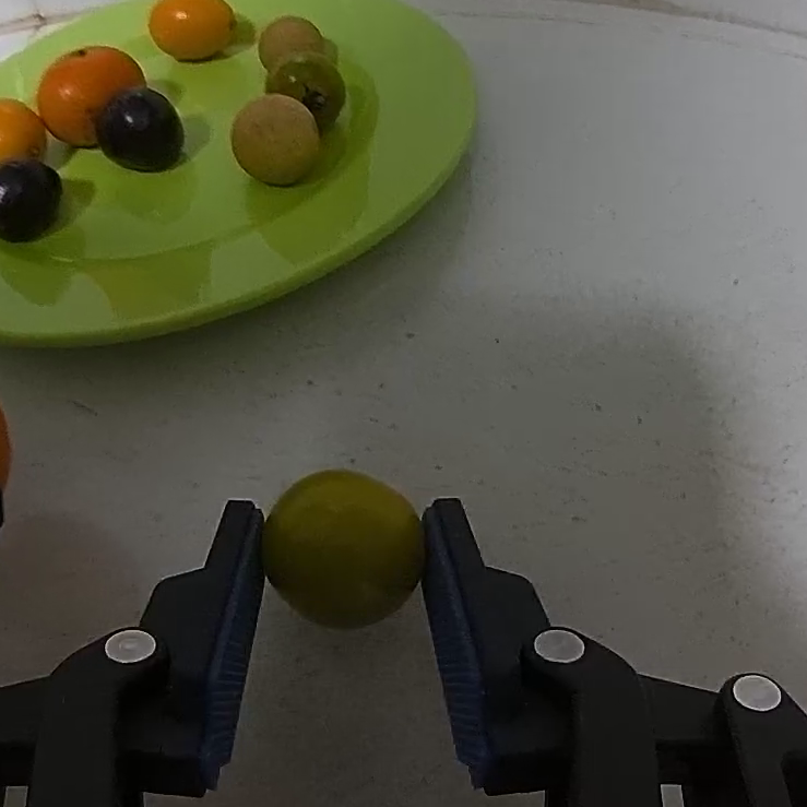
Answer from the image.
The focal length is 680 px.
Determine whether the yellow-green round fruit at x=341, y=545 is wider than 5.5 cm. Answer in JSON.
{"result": false}

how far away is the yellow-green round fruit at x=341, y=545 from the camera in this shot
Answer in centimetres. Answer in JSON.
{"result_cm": 10.6}

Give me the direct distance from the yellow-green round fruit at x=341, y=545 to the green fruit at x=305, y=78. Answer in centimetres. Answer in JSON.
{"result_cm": 15.9}

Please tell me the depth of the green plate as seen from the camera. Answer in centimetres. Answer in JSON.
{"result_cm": 19.5}

